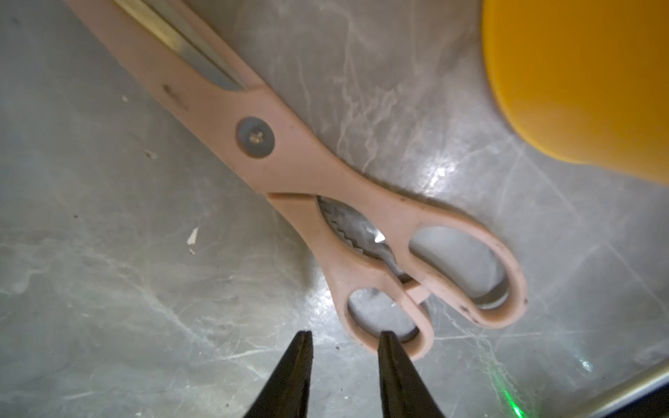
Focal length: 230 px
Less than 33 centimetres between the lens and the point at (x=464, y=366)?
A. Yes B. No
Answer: A
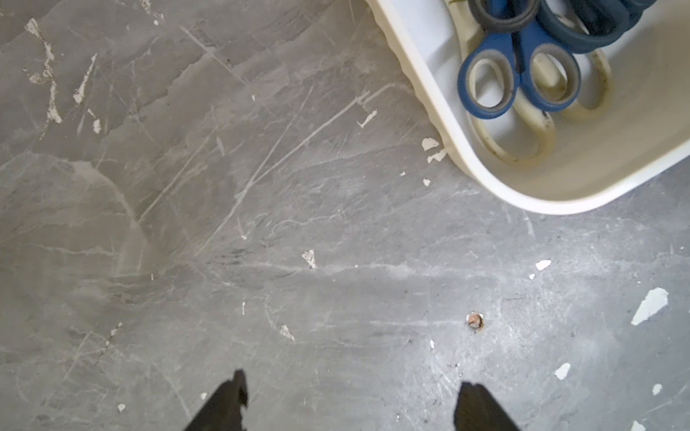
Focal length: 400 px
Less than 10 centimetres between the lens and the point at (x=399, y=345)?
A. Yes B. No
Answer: B
